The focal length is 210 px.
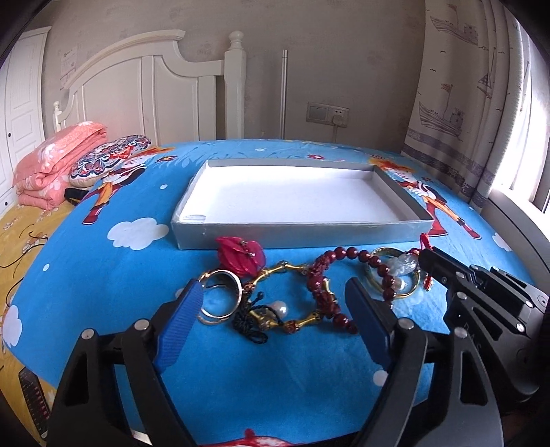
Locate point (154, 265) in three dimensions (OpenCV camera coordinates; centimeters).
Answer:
(-11.4, 3.7, 17.8)

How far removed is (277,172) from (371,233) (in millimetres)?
180

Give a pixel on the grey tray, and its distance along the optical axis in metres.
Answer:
(303, 229), 0.192 metres

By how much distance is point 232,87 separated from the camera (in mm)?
695

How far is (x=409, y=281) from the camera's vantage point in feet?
0.568

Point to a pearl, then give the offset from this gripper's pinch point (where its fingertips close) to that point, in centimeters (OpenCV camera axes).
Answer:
(278, 308), offset (0.4, 2.3, 1.1)

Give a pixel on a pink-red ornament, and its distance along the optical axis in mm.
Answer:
(241, 256), 159 mm

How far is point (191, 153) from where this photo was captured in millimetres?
428

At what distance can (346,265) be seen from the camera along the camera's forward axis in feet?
0.623

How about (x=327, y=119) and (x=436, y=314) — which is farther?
(x=327, y=119)

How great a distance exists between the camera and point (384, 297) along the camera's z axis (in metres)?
0.151

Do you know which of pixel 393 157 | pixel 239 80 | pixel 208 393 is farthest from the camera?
pixel 239 80

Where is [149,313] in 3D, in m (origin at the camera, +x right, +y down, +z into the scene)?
(-0.099, 0.069, 0.136)

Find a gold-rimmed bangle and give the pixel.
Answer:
(409, 292)

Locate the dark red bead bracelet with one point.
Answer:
[323,287]

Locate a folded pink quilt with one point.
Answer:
[55, 162]

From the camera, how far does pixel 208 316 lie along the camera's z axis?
0.142m

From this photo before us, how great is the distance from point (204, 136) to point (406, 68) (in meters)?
0.959

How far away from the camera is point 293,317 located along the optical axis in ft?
0.477

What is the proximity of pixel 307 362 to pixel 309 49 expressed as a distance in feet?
3.125

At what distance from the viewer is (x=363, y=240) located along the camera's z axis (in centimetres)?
21.0

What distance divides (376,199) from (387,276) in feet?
0.569

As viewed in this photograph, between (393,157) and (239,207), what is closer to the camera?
(239,207)
